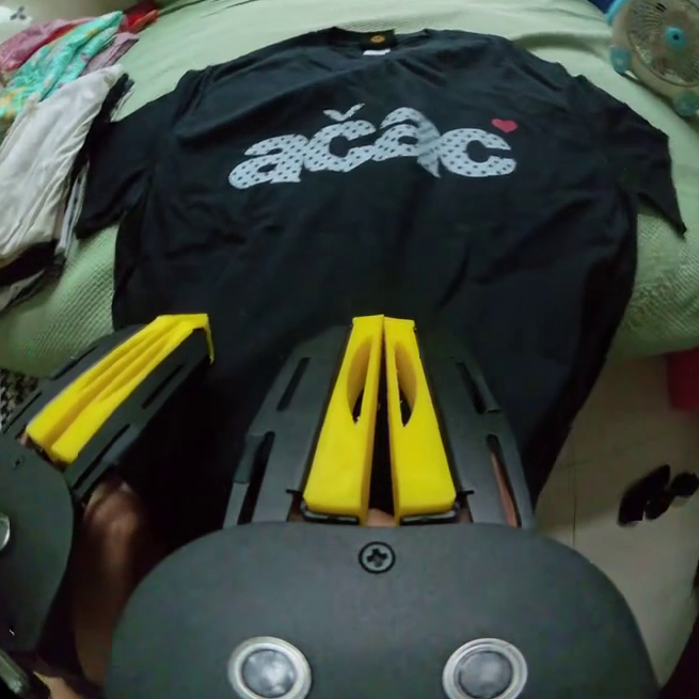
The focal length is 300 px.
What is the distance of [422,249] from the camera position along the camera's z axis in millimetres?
216

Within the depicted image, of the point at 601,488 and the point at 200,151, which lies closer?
the point at 200,151

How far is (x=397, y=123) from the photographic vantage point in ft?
0.783

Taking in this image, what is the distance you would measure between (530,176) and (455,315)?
15.9 centimetres

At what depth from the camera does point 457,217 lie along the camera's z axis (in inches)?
8.51

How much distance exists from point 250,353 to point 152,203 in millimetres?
204

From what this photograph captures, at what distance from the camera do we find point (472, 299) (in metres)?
0.206

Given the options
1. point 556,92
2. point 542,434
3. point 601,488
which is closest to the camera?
point 542,434

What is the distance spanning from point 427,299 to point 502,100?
259 millimetres

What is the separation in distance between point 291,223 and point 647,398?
0.979 meters

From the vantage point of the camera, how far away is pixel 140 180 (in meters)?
0.258

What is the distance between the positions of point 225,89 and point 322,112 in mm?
163

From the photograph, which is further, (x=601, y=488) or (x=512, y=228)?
(x=601, y=488)

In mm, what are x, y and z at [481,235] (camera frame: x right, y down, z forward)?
(105, -91, 211)

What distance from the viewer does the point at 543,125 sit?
21.5 centimetres

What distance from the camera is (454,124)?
231 millimetres

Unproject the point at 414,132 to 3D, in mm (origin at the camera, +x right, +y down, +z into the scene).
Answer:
(57, -207, 234)

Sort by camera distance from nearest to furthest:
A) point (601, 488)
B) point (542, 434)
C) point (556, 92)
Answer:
point (542, 434) → point (556, 92) → point (601, 488)

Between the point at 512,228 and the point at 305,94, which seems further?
the point at 305,94

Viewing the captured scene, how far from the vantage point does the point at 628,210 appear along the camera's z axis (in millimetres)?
185

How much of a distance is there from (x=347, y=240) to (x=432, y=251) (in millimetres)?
68

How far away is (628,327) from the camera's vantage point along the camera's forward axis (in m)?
0.212

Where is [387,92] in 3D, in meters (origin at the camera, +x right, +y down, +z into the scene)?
(0.033, -0.275, 0.245)
